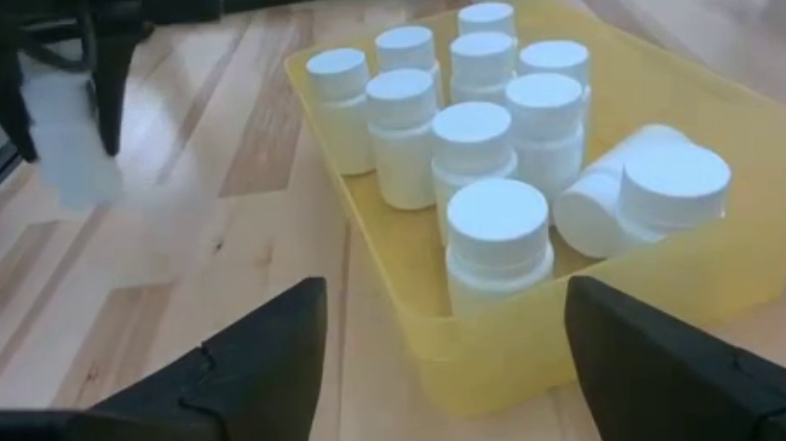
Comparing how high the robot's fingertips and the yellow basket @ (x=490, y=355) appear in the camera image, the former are higher.
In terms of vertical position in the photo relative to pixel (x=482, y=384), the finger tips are further up.
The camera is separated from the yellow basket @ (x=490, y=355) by 191 mm.
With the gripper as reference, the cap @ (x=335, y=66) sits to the left.
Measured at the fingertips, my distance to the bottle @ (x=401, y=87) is 197 mm.
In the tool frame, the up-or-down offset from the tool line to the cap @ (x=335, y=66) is 14 mm up.
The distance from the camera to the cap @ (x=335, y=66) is 327 mm.
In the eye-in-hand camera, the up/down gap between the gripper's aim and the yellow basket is 60 mm down.
